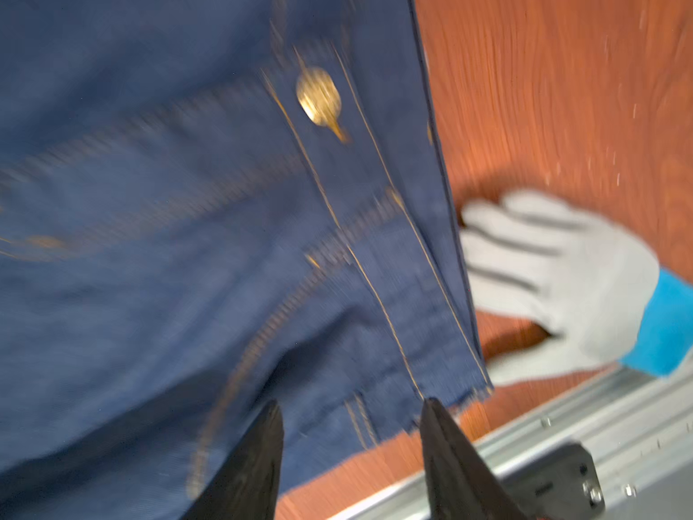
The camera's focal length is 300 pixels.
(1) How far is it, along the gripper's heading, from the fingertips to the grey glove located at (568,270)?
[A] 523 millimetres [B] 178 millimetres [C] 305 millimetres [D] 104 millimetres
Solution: [D]
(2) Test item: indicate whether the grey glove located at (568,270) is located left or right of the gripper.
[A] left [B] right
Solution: [B]
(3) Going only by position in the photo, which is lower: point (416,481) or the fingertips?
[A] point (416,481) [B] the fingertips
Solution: [A]
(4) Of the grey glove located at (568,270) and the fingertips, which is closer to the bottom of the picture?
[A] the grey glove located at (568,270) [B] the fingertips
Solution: [B]
